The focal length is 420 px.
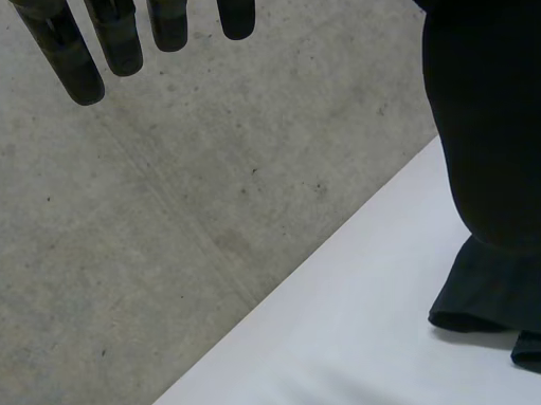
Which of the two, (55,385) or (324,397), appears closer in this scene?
(324,397)

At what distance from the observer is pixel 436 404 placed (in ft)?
0.83

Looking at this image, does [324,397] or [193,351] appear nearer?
[324,397]

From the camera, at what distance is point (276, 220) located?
68.6 centimetres

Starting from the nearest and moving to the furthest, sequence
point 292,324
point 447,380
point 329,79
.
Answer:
point 447,380
point 292,324
point 329,79

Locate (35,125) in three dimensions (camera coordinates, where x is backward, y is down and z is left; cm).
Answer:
(-57.2, -11.0, 33.5)

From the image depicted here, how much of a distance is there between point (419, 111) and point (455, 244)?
49.0 cm

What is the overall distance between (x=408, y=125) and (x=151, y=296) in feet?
1.84

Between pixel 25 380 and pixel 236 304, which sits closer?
pixel 25 380

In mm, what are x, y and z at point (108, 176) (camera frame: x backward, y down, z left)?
(-600, -39, 239)

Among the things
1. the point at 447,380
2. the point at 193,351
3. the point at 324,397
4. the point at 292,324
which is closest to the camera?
the point at 447,380

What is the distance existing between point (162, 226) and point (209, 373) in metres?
0.22

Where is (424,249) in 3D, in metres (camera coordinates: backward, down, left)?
(-0.438, 0.048, -0.158)

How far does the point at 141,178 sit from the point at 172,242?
10.8 centimetres

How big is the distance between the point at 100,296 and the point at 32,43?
38.1cm

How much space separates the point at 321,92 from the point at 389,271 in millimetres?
405

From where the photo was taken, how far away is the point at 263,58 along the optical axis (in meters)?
0.71

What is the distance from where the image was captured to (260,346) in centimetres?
50.0

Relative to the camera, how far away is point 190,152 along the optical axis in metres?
0.65

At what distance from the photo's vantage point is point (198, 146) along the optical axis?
2.147 ft

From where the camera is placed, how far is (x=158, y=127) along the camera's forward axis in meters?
0.64

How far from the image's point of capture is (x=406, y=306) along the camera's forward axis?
36.7 cm

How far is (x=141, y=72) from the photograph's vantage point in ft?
2.09
